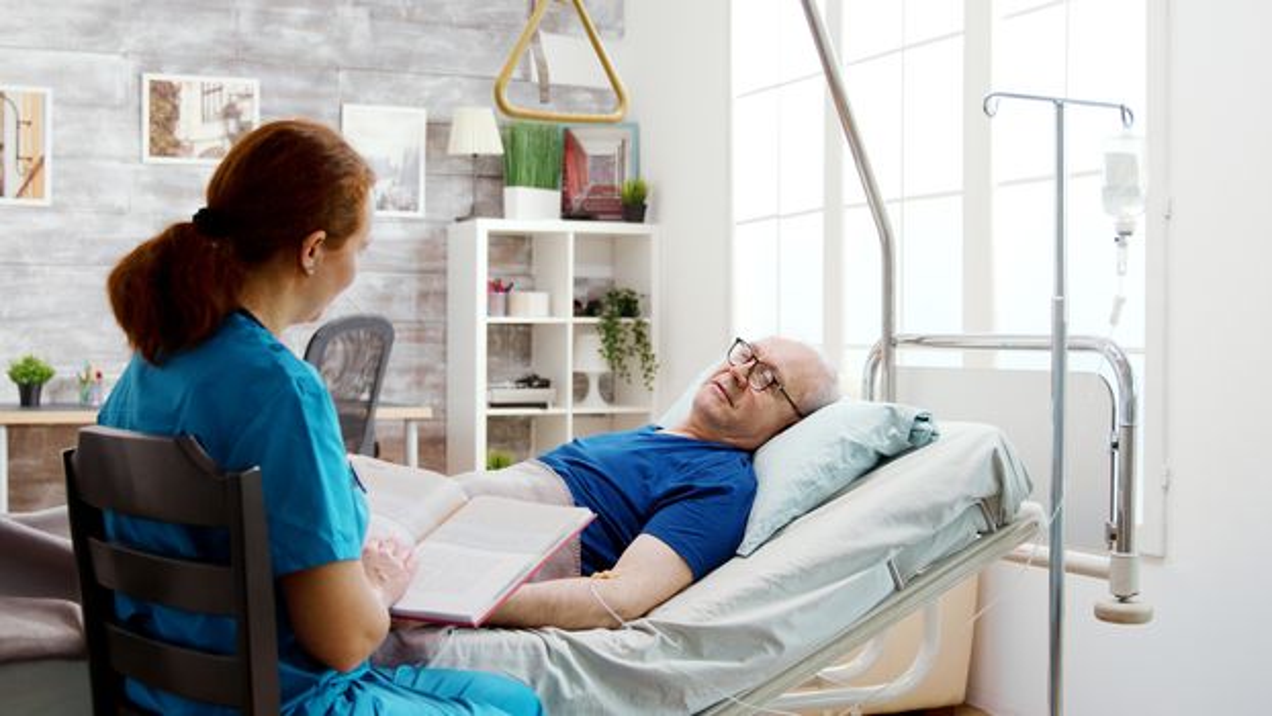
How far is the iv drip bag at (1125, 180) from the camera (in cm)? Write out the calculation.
Endpoints: (1123, 131), (1123, 218)
Actual size ≈ 16.7 cm
Size in the image = 218 - 131 = 87 px
Focal length ≈ 1470 px
Depth = focal length * actual size / size in the image = 1470 * 16.7 / 87 = 282.2 cm
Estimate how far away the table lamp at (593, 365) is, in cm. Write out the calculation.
Endpoints: (591, 332), (591, 407)
Actual size ≈ 27.6 cm
Size in the image = 407 - 332 = 75 px
Depth = focal length * actual size / size in the image = 1470 * 27.6 / 75 = 541.0 cm
